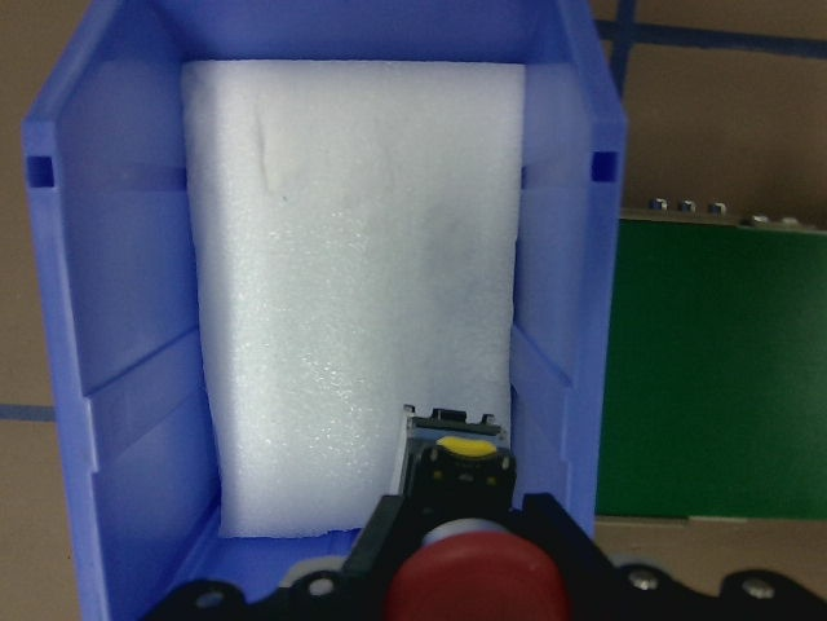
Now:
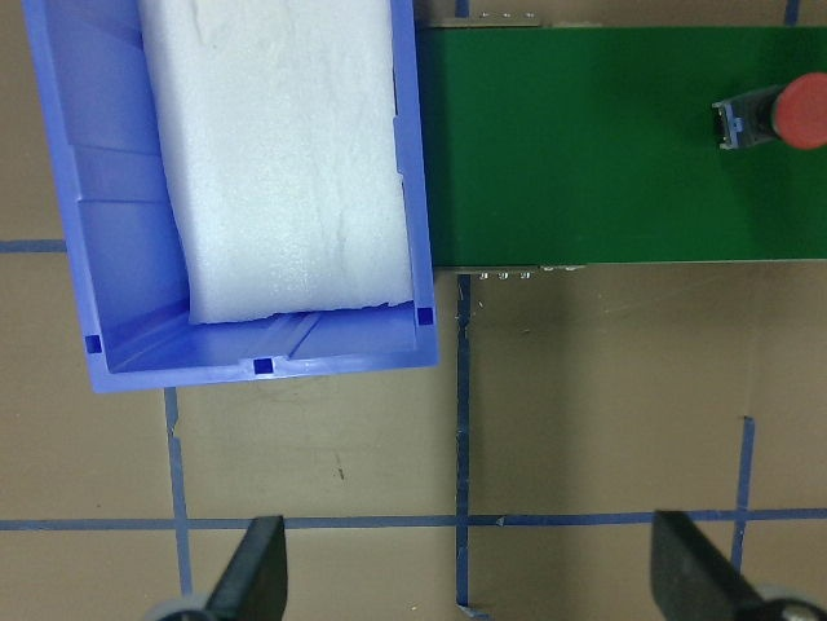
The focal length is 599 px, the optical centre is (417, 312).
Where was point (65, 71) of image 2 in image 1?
[86, 283]
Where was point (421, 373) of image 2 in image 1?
hidden
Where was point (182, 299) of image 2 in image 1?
[211, 503]
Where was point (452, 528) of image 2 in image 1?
out of view
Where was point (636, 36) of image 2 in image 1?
out of view
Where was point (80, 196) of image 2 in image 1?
[98, 462]
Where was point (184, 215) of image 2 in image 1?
[223, 406]
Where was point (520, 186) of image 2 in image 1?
[679, 426]
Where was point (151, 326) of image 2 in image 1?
[175, 574]
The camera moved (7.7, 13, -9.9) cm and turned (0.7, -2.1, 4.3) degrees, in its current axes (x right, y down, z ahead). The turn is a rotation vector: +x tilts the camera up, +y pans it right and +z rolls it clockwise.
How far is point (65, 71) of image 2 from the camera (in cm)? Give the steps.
Match in image 1: (86, 283)
Lens distortion: small
Corrected for the turn = (86, 283) rotated by (-0.7, 2.1, -4.3) degrees = (113, 314)
Disparity in y = 314 - 71 = 243 px
Pixels from centre = 314 - 312 = 2 px
Depth = (focal length * move down - pixels from centre * move ahead) / disparity = (599 * 13 - 2 * (-9.9)) / 243 = (7787 - (-19.8)) / 243 = 7806.8 / 243 = 32.1 cm
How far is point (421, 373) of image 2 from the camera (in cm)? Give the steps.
Match in image 1: hidden, so can't triangulate
Depth by eye ~ 48.4 cm
